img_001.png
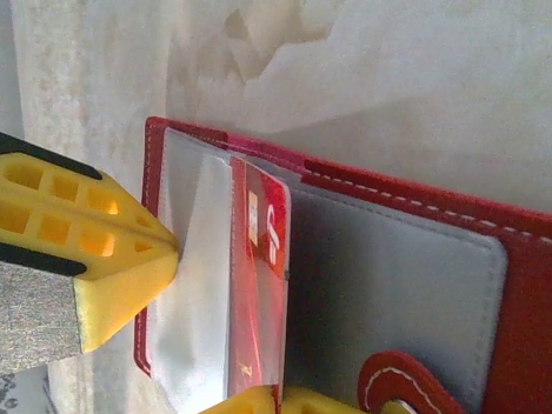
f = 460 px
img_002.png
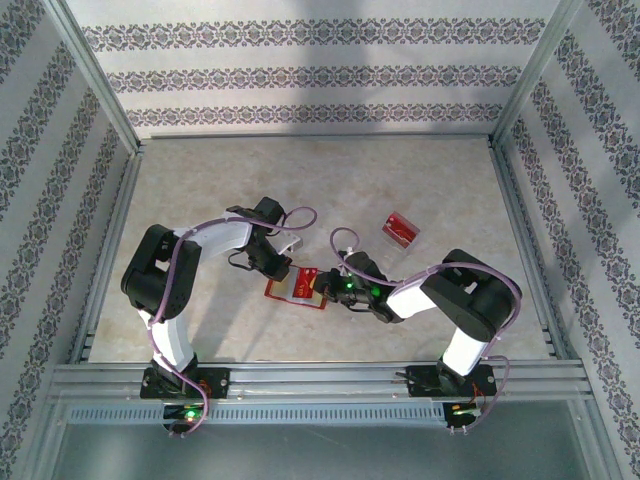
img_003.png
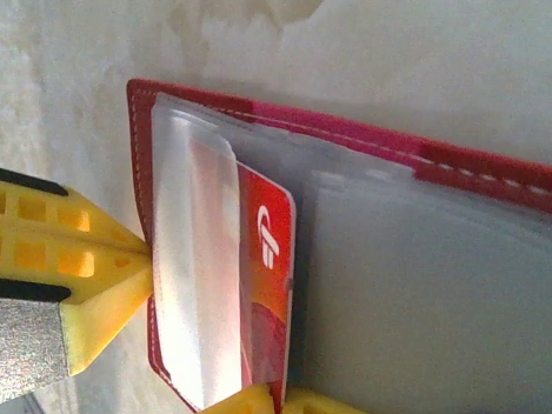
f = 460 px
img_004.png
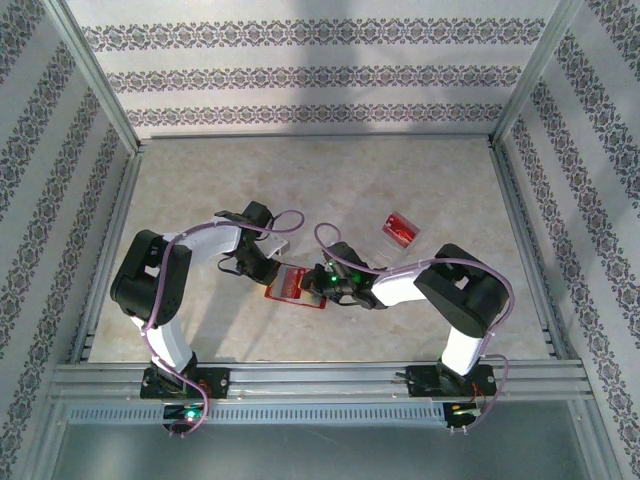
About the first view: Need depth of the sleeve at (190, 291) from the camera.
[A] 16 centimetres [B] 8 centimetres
[A] 16 centimetres
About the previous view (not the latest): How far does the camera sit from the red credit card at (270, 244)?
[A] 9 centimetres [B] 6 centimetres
[A] 9 centimetres
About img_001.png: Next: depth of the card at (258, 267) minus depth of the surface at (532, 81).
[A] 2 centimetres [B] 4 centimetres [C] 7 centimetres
[B] 4 centimetres
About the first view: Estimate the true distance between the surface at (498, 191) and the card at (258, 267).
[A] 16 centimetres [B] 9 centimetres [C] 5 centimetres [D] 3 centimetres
[C] 5 centimetres
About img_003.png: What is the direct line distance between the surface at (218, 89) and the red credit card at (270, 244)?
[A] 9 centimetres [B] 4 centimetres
[B] 4 centimetres
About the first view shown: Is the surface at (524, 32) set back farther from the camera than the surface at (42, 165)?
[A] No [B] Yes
[A] No
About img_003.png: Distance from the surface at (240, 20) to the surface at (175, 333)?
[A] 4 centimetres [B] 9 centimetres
[B] 9 centimetres
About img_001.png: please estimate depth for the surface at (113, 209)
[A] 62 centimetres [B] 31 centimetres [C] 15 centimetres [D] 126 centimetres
[C] 15 centimetres
